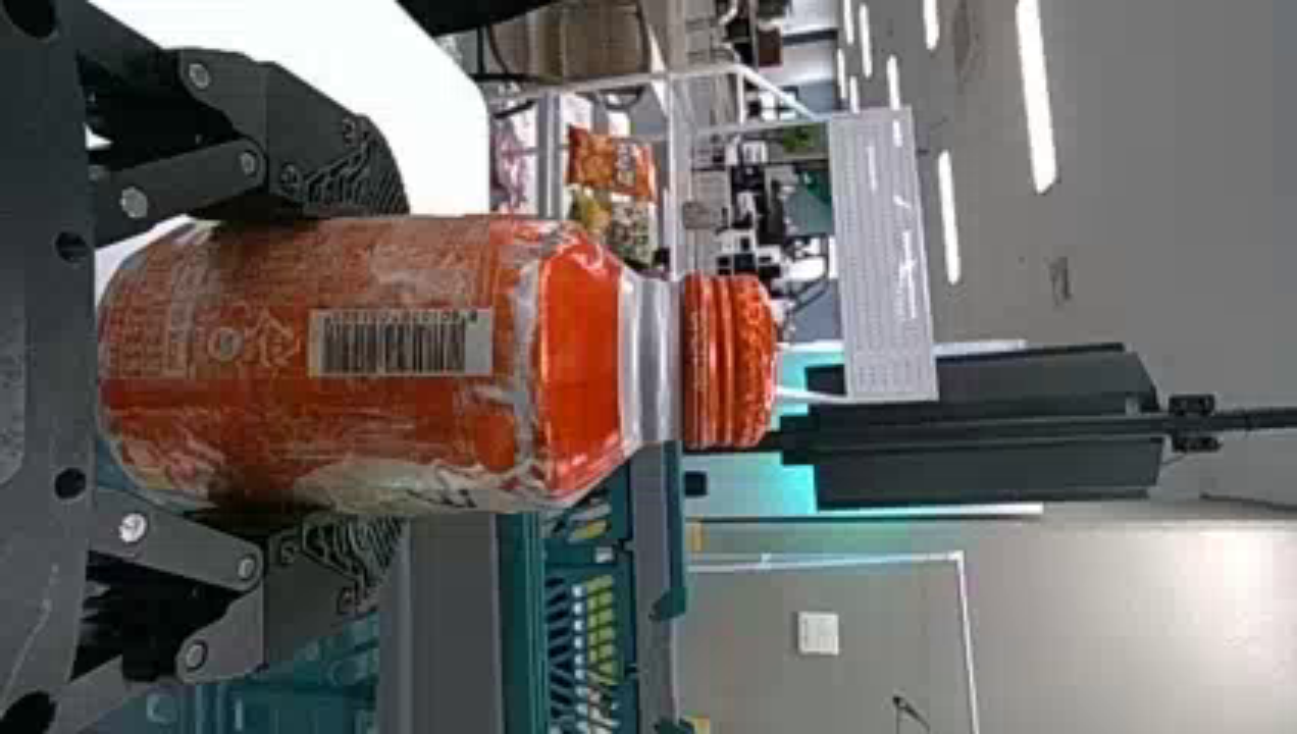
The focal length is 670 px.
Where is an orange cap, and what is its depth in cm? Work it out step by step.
Pixel: (729, 362)
Edge pixels: (729, 279), (729, 444)
Size in pixels = 444 - 279 = 165 px
Physical size ≈ 3.7 cm
Depth = focal length * physical size / size in pixels = 670 * 3.7 / 165 = 15.0 cm
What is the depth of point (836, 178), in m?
1.555
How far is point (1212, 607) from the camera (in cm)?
187.6
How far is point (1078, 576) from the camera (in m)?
1.961
